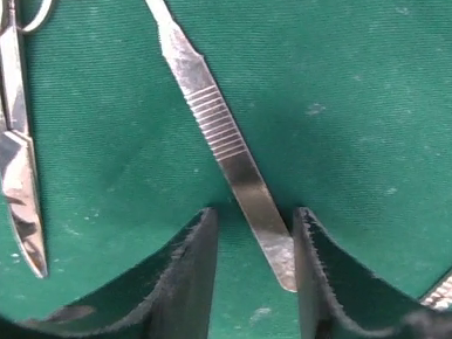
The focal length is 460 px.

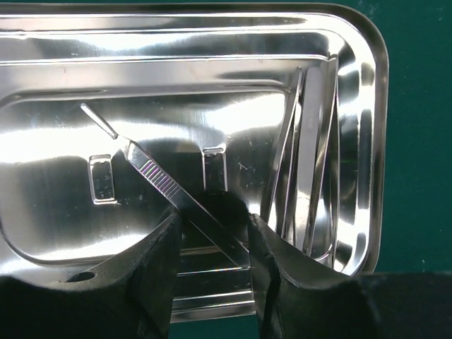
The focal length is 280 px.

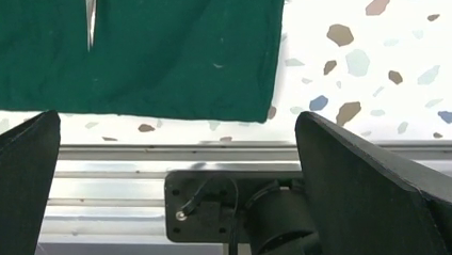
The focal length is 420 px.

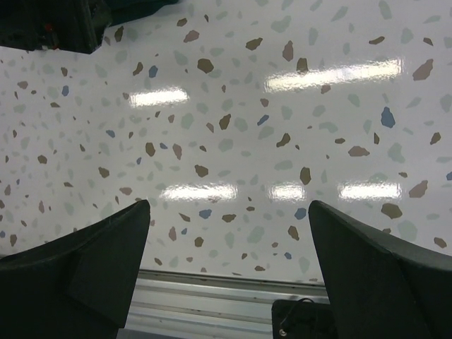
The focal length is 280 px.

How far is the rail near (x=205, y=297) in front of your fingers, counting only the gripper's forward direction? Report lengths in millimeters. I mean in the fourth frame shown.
32 mm.
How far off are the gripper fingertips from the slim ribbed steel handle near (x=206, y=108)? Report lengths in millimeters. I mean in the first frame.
41 mm.
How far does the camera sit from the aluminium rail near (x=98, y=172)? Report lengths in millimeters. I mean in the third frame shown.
364 mm.
